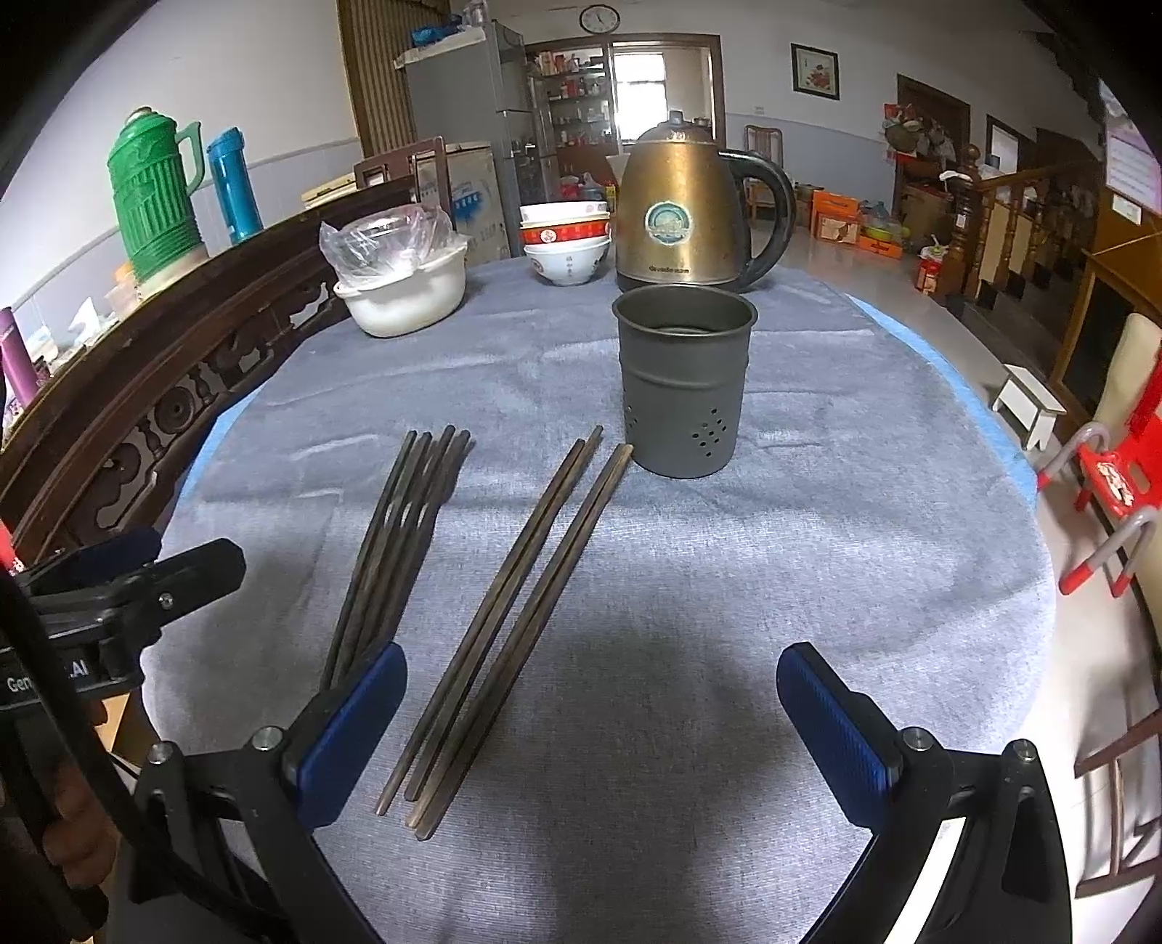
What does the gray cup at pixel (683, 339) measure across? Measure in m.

0.069 m

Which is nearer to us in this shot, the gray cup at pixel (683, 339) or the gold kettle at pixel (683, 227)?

the gray cup

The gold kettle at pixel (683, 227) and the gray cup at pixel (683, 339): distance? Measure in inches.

11.6 in

